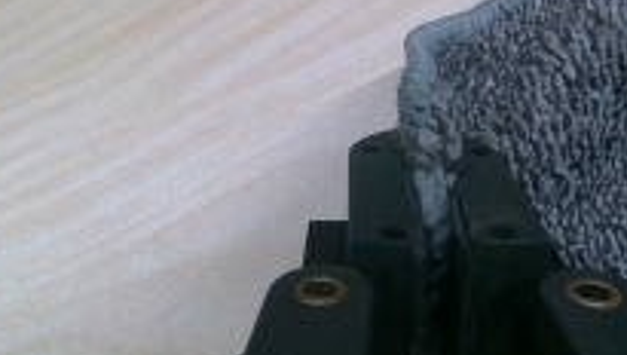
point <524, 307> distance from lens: 3 inches
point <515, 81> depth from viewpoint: 5 inches
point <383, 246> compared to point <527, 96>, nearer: point <383, 246>
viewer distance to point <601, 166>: 5 inches
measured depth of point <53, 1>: 7 inches
